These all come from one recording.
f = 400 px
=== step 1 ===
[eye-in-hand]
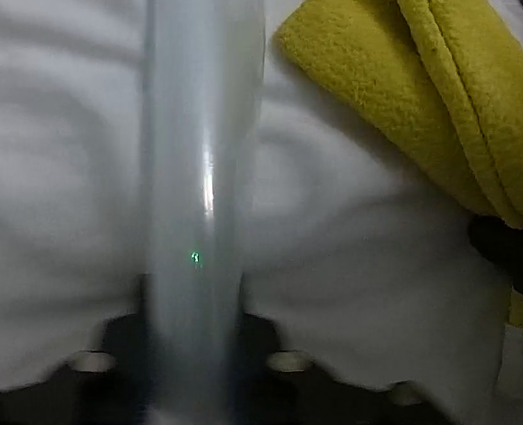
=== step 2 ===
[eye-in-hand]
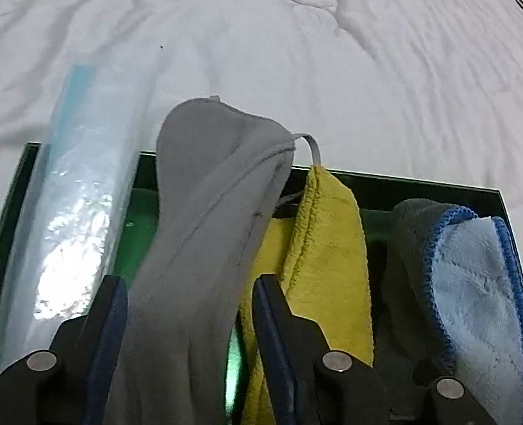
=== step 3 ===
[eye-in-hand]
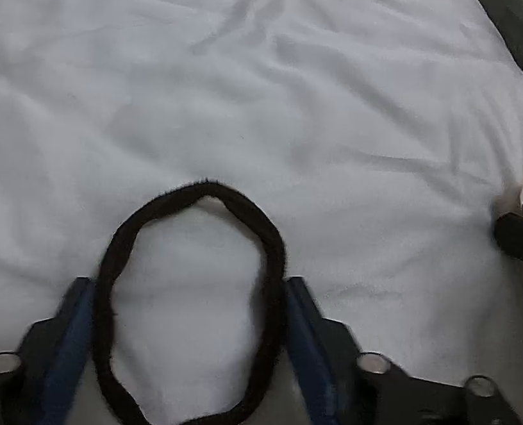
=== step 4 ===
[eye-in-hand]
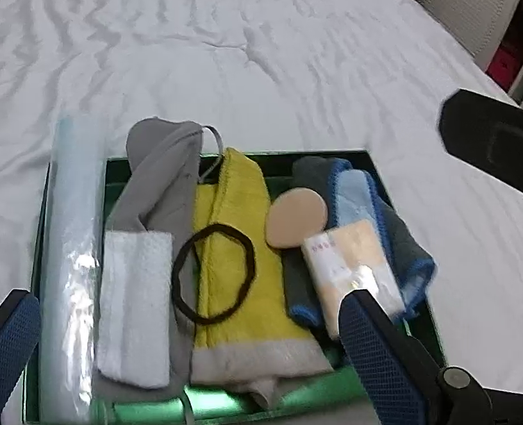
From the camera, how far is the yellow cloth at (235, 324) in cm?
about 22.4 cm
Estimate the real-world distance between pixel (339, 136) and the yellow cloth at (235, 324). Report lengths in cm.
about 21.9 cm
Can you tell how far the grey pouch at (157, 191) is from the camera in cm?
about 25.2 cm
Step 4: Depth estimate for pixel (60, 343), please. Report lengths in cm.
about 20.0 cm
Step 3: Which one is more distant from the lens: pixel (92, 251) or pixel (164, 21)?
pixel (164, 21)
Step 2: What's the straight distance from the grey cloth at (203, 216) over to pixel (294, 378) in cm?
about 8.3 cm
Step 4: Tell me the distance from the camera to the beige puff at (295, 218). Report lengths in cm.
about 27.1 cm
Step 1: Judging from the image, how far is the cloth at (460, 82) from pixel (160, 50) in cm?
about 7.6 cm
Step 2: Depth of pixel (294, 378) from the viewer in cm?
about 7.8 cm
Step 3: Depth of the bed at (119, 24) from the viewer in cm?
about 11.9 cm
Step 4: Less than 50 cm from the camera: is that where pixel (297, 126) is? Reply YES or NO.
YES
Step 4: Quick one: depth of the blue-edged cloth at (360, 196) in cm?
about 28.3 cm
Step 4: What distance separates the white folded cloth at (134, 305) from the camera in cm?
about 20.6 cm
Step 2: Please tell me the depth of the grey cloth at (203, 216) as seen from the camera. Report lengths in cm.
about 14.9 cm
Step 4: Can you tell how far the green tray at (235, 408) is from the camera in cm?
about 21.1 cm
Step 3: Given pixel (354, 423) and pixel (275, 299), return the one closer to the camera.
pixel (354, 423)
